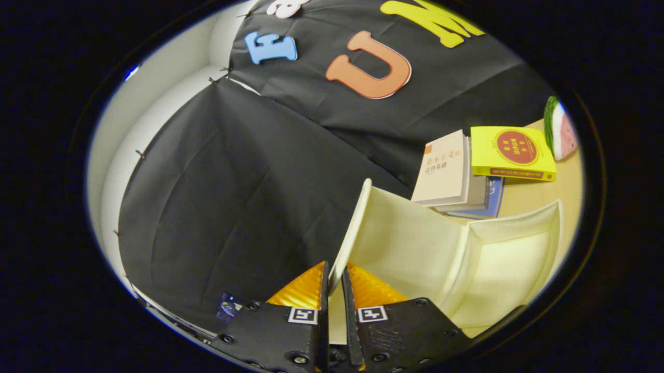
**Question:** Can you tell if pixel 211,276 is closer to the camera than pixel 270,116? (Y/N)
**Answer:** Y

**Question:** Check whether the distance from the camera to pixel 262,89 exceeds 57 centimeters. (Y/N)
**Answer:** Y

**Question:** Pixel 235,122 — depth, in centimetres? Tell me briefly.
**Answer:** 75.0 centimeters from the camera.

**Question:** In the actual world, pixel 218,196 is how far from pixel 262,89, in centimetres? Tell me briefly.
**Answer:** roughly 78.8 centimeters

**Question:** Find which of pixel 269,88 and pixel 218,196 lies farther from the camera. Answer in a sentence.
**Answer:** I'd go with pixel 269,88.

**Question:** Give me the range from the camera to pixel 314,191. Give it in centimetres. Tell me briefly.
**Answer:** Roughly 80.1 centimeters from the viewpoint.

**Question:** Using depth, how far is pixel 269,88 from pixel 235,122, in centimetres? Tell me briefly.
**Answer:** Around 31.7 centimeters, point to point.

